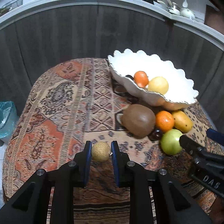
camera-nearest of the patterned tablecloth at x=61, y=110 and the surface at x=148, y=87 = the patterned tablecloth at x=61, y=110
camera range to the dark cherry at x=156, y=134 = 18.3 centimetres
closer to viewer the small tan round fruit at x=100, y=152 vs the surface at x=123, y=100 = the small tan round fruit at x=100, y=152
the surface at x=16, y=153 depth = 12.4 centimetres
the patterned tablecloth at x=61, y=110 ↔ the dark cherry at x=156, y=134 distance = 19.8 centimetres
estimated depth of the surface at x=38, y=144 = 14.8 centimetres
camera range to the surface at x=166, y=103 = 20.1 centimetres
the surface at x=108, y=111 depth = 22.2 centimetres
